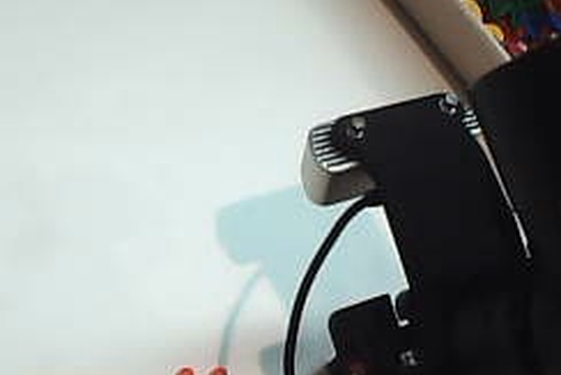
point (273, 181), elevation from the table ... 0 cm
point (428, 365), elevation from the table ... 10 cm
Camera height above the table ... 41 cm
